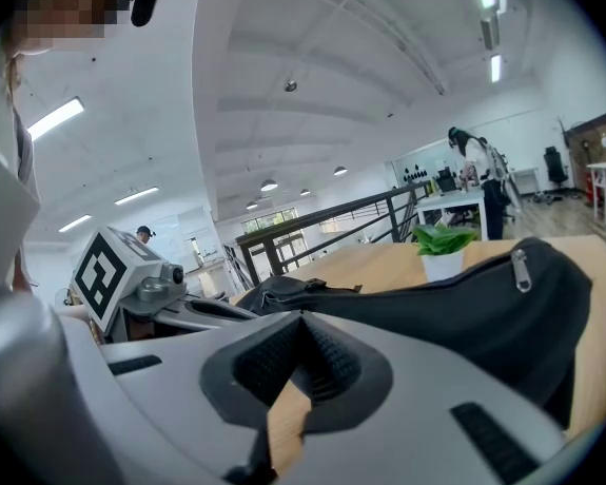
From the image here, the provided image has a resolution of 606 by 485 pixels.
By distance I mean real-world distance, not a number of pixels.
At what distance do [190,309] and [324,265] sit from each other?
2.307ft

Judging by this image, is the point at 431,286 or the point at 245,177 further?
the point at 245,177

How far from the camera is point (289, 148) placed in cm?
499.0

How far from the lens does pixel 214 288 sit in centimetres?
422.9

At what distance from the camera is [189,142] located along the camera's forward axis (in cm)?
296.6

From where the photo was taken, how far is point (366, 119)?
14.240 ft

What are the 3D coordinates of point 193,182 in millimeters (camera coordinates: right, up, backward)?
(-3382, 1808, -4138)

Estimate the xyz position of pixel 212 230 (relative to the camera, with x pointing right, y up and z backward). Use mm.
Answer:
(-2926, 371, -4721)

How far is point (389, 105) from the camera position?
361.8 cm

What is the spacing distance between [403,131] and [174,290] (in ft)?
22.036

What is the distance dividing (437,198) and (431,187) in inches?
38.23

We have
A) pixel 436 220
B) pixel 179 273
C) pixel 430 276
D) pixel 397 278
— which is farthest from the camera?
pixel 436 220

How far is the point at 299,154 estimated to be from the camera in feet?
18.616

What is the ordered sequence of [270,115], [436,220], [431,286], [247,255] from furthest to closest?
[270,115] > [436,220] > [247,255] > [431,286]

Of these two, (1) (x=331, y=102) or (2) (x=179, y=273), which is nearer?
(2) (x=179, y=273)

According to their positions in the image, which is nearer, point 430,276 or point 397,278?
point 430,276

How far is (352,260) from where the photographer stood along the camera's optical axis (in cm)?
71.7

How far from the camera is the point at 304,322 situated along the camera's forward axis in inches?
4.00

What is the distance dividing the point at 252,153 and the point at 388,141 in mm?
4903

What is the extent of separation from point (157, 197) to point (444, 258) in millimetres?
5842

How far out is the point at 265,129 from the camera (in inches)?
144.15

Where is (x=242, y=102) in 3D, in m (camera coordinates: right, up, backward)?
(-1.252, 2.902, -2.521)

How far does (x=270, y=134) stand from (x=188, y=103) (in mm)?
2437
